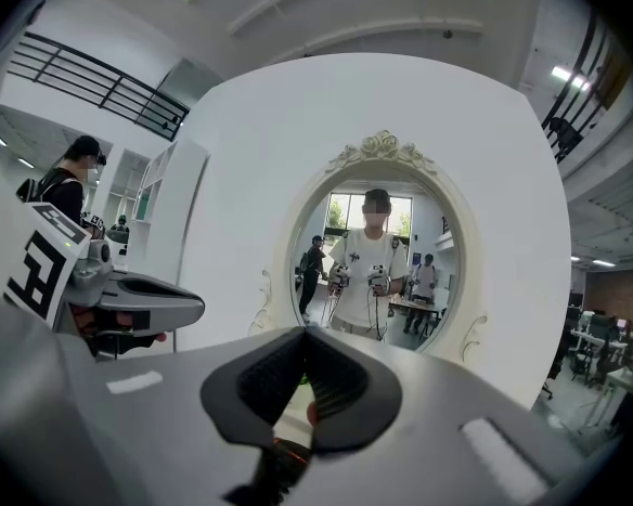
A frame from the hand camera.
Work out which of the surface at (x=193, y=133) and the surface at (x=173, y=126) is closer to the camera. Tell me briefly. The surface at (x=193, y=133).
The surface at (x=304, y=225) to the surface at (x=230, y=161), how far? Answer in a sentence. They're about 701 mm apart.
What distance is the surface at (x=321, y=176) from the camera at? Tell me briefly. About 453 mm.
